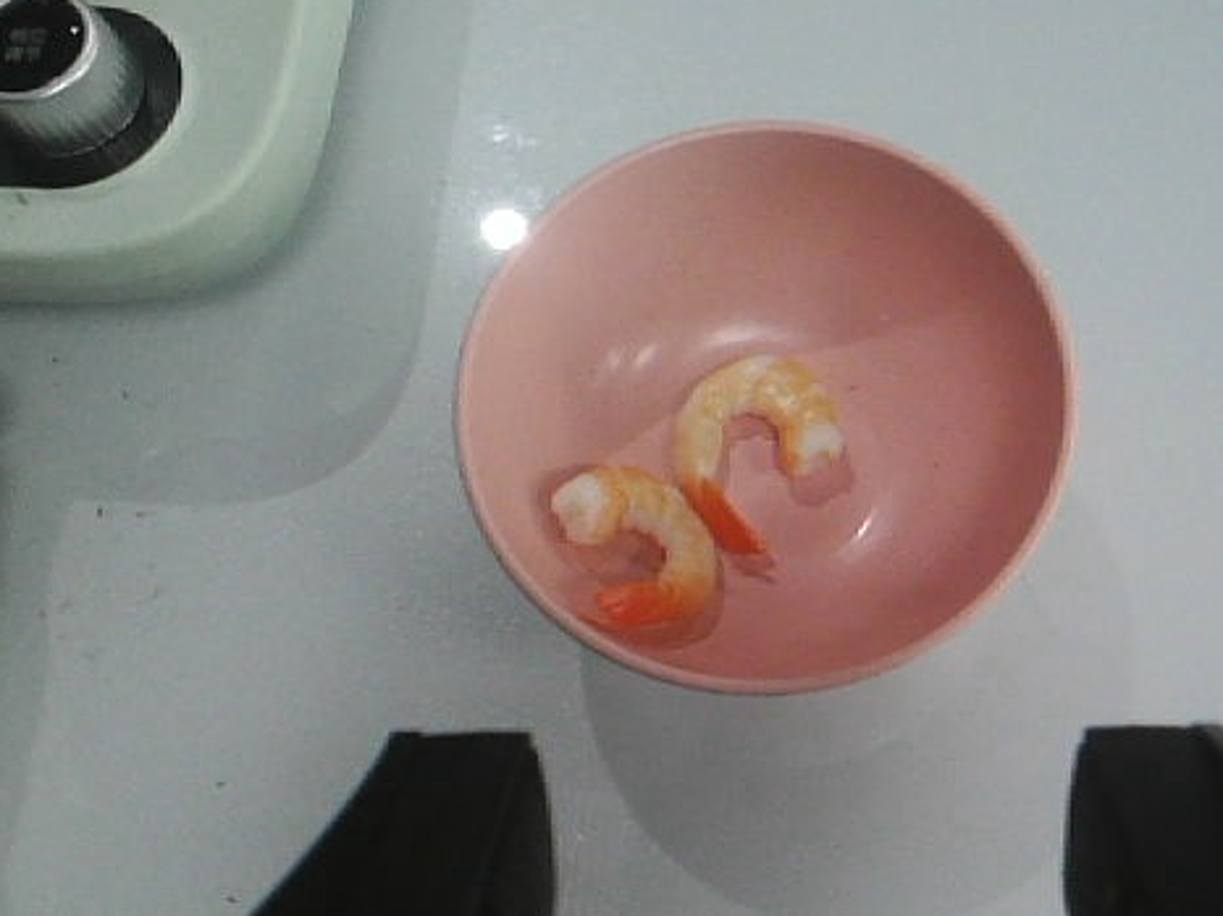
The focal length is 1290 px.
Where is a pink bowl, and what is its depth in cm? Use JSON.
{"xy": [814, 245], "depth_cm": 32.6}
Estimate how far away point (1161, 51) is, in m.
0.385
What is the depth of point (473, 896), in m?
0.088
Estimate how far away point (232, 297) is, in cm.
36.2
